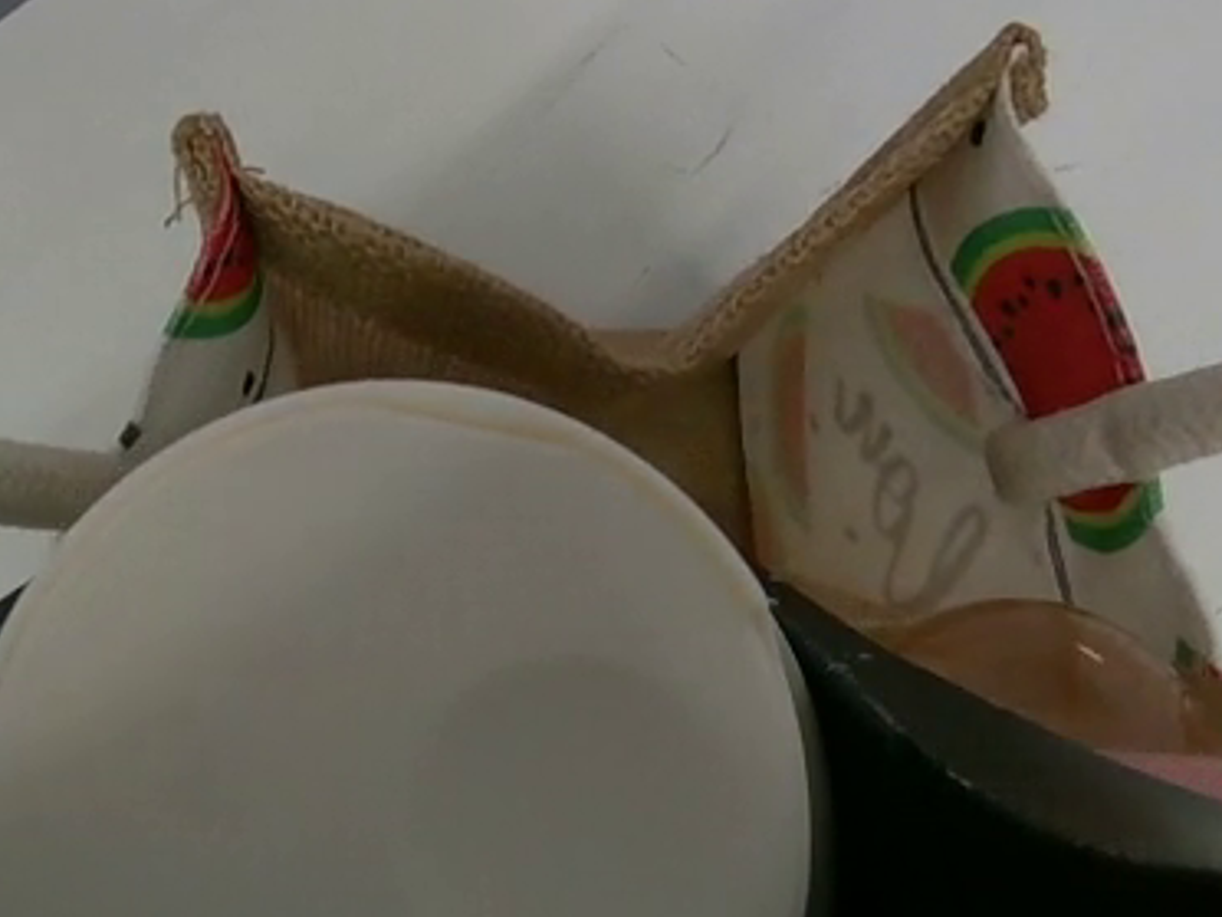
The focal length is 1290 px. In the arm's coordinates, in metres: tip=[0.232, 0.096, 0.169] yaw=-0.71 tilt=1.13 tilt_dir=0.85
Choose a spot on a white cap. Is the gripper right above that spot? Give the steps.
White cap: pixel (385, 820)
Spot straight below the gripper: (405, 579)
Error right in the picture ≈ 0.000 m
Error up in the picture ≈ -0.024 m
Picture right, in the arm's axes = (cos(yaw), sin(yaw)) = (cos(-0.71), sin(-0.71)) = (0.758, -0.652)
Picture up, in the arm's axes = (-sin(yaw), cos(yaw)) = (0.652, 0.758)
Move = error right × picture right + error up × picture up = 0.000 × (0.758, -0.652) + (-0.024) × (0.652, 0.758) = (-0.016, -0.018) m
Target = tip + move = (0.232, 0.096) + (-0.016, -0.018) = (0.216, 0.078) m
Length of the move = √((-0.016)² + (-0.018)²) = 0.024 m
Lined up (within 0.02 m)? 0.024 ≥ 0.02, so no
